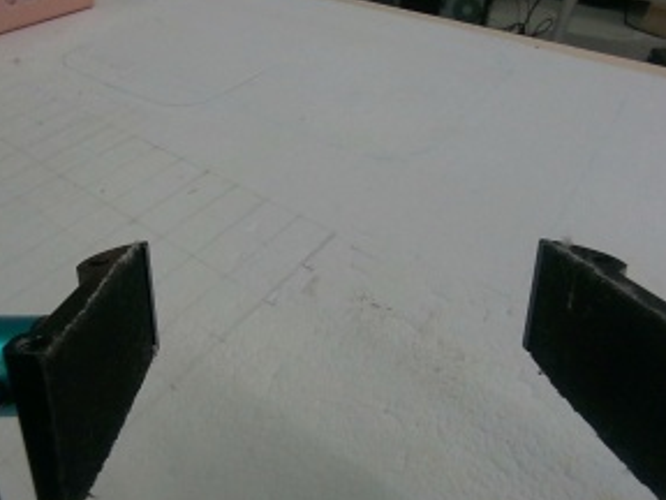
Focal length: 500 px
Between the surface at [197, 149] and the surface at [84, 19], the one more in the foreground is the surface at [197, 149].
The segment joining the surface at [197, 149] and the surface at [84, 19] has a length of 9.6 in.
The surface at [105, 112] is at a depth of 11.5 in.
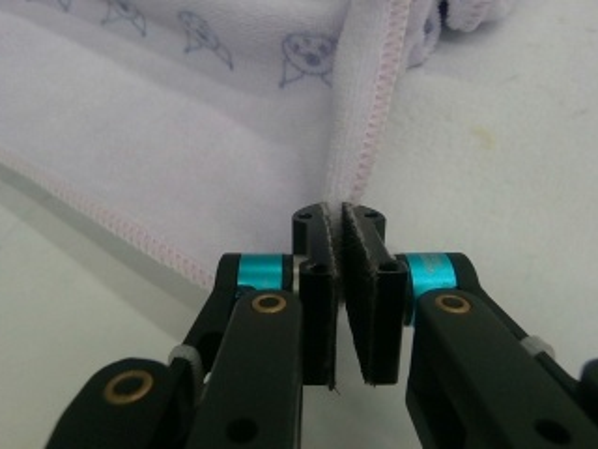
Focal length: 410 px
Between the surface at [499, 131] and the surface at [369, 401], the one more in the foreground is the surface at [369, 401].
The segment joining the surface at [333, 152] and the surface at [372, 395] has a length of 2.5 in.
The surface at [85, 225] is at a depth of 5.3 in.
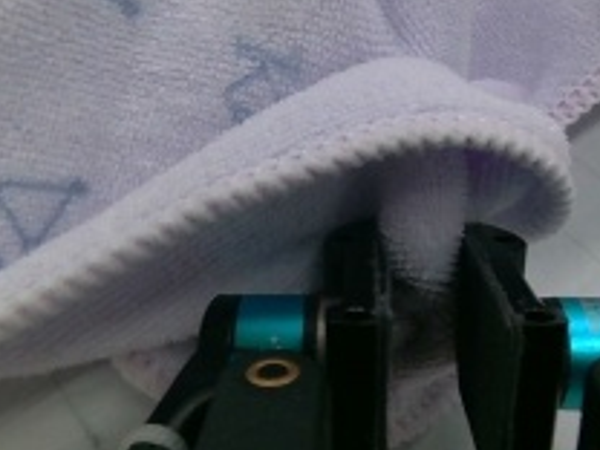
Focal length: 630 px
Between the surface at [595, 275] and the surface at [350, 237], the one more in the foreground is the surface at [350, 237].
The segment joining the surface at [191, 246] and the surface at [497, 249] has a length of 1.7 in.
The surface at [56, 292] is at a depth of 2.9 in.
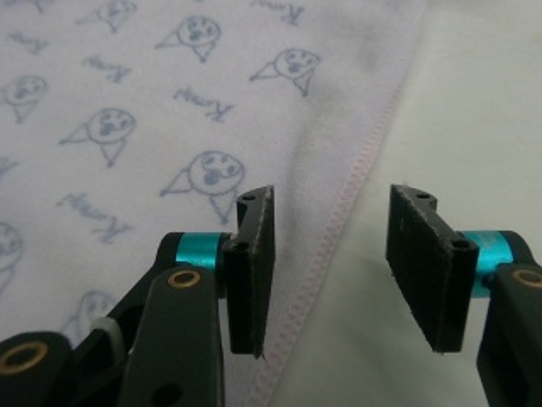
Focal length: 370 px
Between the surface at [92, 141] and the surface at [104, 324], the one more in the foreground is the surface at [104, 324].
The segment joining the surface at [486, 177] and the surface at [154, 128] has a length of 5.1 in.
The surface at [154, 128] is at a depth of 6.2 in.
